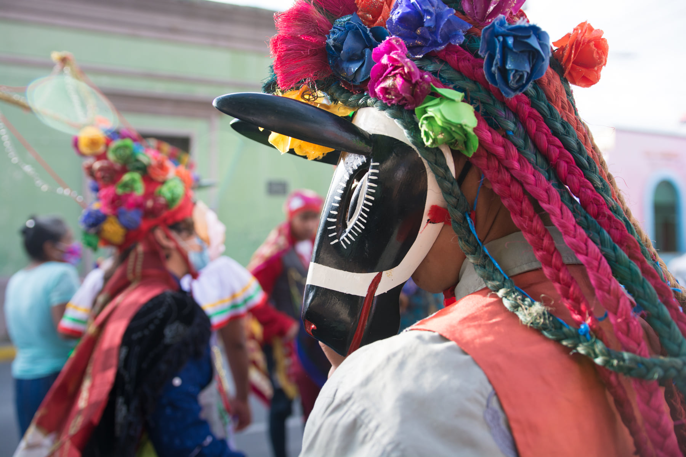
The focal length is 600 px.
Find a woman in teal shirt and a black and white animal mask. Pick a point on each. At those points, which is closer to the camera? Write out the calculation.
Woman in teal shirt: pixel (40, 311), depth ≈ 201.3 cm
Black and white animal mask: pixel (354, 214), depth ≈ 79.7 cm
Depths: 79.7 < 201.3
Closer to the camera: black and white animal mask
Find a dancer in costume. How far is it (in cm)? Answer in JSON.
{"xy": [219, 306], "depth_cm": 189.0}
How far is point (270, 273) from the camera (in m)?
2.498
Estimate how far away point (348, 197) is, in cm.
81.2
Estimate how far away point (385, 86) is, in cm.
77.6
